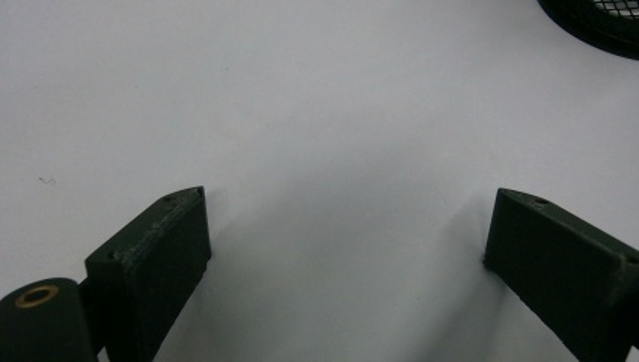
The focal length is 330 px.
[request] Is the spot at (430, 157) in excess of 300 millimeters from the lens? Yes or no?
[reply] no
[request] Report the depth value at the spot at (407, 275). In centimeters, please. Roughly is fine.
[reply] Maybe 10 centimeters.
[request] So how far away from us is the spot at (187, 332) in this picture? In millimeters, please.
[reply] Roughly 94 millimeters.
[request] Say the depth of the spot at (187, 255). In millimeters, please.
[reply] Its depth is about 76 millimeters.
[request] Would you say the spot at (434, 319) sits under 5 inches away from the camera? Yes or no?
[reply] yes
